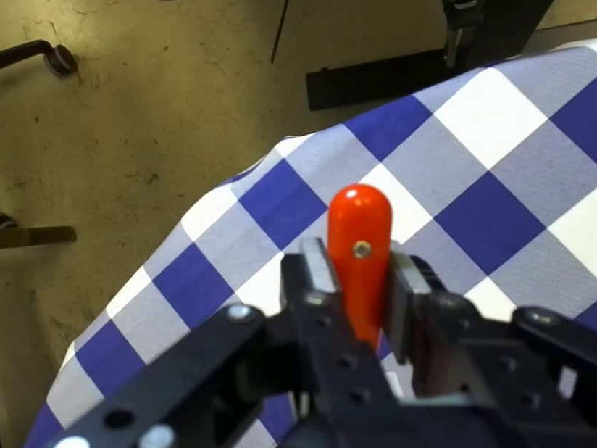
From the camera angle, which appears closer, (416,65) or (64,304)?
(416,65)

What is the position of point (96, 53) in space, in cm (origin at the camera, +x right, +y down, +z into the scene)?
(-50.1, -42.4, 127.3)

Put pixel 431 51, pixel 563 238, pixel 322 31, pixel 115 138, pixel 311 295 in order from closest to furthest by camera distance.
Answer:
pixel 311 295 → pixel 563 238 → pixel 431 51 → pixel 322 31 → pixel 115 138

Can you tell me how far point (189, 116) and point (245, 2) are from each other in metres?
0.286

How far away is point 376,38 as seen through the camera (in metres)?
1.123

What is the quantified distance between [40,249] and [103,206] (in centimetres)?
21.4

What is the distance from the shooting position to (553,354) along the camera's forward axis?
0.397 feet

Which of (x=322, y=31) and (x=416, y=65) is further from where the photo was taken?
(x=322, y=31)

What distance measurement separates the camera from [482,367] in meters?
0.101

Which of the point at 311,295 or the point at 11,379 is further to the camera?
the point at 11,379

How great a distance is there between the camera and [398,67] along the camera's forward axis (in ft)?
3.558

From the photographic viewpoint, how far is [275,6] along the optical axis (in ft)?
3.857

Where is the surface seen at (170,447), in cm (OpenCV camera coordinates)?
(-2.0, 3.5, 8.3)

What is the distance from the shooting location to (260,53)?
118.0 cm

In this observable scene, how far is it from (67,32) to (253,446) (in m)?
1.264

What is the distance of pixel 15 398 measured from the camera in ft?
4.342

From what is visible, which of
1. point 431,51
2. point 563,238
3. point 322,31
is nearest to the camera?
point 563,238

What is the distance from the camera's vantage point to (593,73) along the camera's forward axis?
0.302 metres

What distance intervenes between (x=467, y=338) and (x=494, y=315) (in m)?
0.213

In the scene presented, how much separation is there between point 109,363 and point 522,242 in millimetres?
278

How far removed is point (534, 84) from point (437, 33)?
85.6cm

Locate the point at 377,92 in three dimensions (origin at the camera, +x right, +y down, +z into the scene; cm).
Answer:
(15.7, -26.7, 109.2)

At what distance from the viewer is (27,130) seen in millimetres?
1316
